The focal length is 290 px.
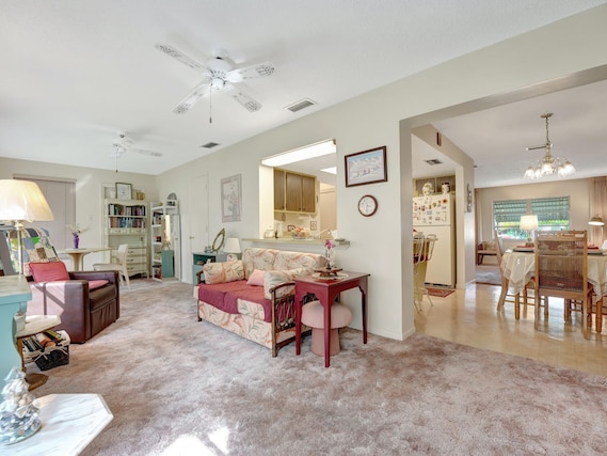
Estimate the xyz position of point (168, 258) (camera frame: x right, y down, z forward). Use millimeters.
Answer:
(-2990, 681, 6314)

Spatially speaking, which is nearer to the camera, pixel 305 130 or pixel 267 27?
pixel 267 27

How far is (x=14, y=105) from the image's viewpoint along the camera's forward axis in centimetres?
316

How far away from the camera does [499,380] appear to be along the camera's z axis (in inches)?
82.8

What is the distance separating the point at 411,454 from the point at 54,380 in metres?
2.47

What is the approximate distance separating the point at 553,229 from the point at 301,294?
30.8ft

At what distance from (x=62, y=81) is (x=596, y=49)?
14.0ft

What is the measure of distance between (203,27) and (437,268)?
5149 mm

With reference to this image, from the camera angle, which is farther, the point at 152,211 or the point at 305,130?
the point at 152,211

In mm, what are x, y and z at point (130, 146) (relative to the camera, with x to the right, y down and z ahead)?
(-2785, -1303, 4603)

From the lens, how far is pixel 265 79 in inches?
107

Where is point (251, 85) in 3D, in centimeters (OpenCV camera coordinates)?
(-52, -139, 283)

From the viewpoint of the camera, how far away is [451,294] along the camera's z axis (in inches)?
190

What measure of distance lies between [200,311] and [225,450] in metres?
2.23

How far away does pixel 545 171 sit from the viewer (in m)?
3.98

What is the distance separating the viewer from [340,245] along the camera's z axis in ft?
10.7

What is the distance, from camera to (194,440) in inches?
59.8

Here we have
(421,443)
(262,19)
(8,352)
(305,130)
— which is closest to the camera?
(8,352)

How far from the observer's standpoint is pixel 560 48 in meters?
2.05

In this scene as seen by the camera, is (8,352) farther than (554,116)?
No

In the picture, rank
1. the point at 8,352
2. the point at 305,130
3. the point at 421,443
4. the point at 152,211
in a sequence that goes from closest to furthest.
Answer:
the point at 8,352 → the point at 421,443 → the point at 305,130 → the point at 152,211

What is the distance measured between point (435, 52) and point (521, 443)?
2.69m

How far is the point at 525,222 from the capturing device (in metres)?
6.58
